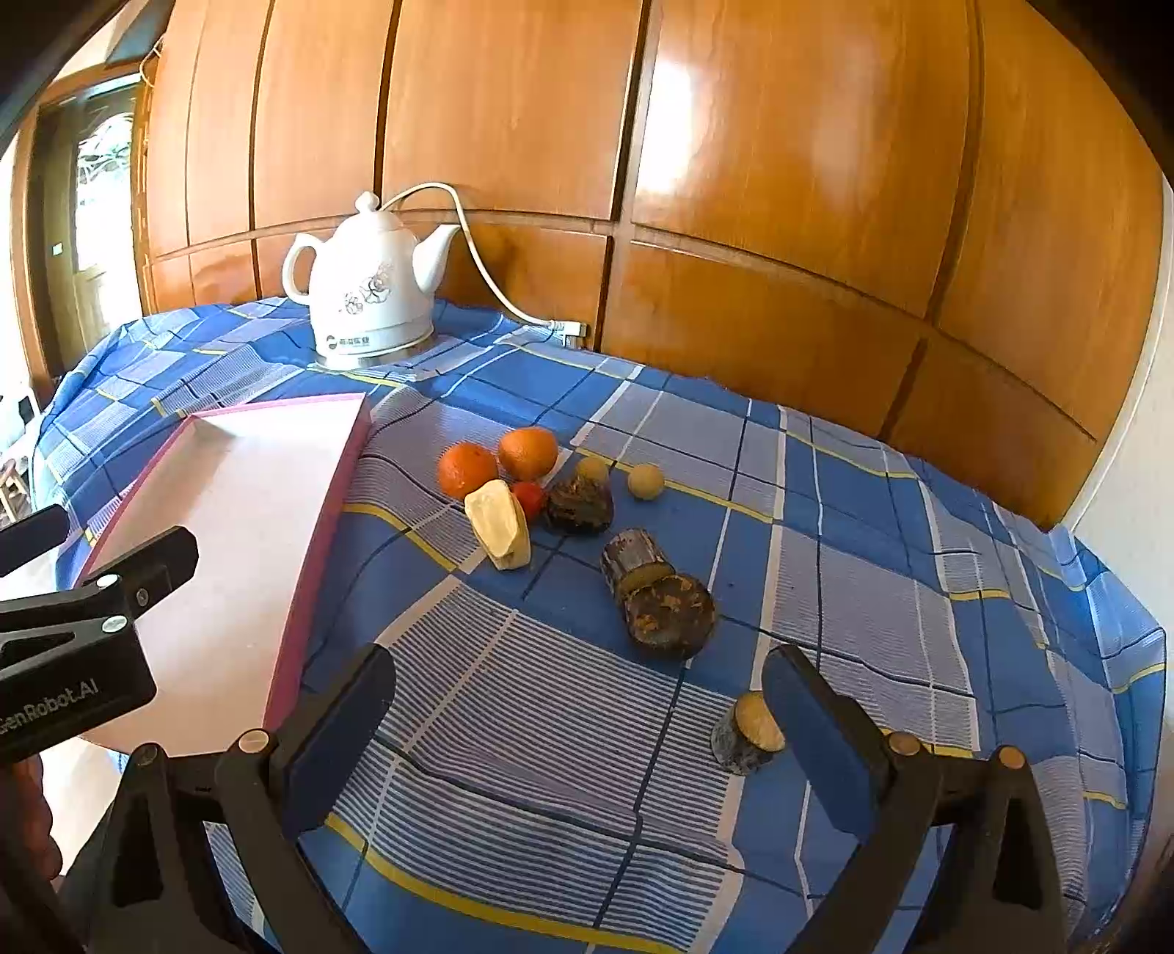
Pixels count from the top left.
Which of the cut dark cylinder @ 748,737 or the dark rotted chunk @ 580,505 could the wrist camera touch with a shorter straight move?
Answer:
The cut dark cylinder
If the cut dark cylinder @ 748,737 and the dark rotted chunk @ 580,505 were towed in a line straight toward the camera, would the cut dark cylinder @ 748,737 be in front?
Answer:
Yes
